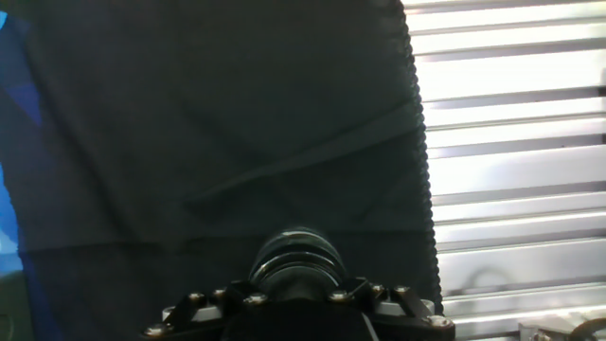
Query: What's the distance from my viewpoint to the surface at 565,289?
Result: 0.362 meters.
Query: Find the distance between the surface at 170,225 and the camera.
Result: 0.351 meters.
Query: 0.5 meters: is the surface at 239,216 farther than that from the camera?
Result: No.
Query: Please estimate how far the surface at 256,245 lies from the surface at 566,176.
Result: 0.266 meters.
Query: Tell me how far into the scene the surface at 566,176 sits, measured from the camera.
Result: 0.360 meters.
